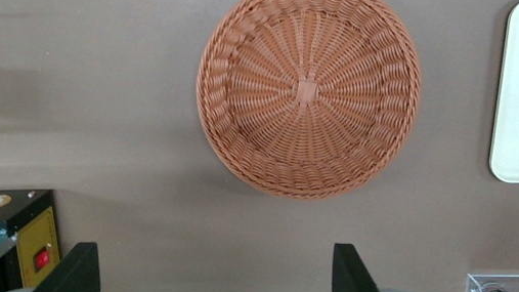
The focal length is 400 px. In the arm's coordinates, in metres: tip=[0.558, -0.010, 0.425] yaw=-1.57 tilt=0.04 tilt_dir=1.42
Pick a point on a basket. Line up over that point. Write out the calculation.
Basket: at (309, 86)
Going straight down, the gripper lands at: (249, 112)
Error right in the picture ≈ 0.086 m
Error up in the picture ≈ 0.037 m
Picture right, in the arm's axes = (cos(yaw), sin(yaw)) = (cos(-1.57), sin(-1.57)) = (0.001, -1.000)
Picture up, in the arm's axes = (-sin(yaw), cos(yaw)) = (1.000, 0.001)
Move = error right × picture right + error up × picture up = 0.086 × (0.001, -1.000) + 0.037 × (1.000, 0.001) = (0.037, -0.086) m
Goal = tip + move = (0.558, -0.010) + (0.037, -0.086) = (0.595, -0.096) m
Distance to move = √(0.037² + (-0.086)²) = 0.094 m
Lined up before moving (within 0.02 m)? 0.094 ≥ 0.02, so no
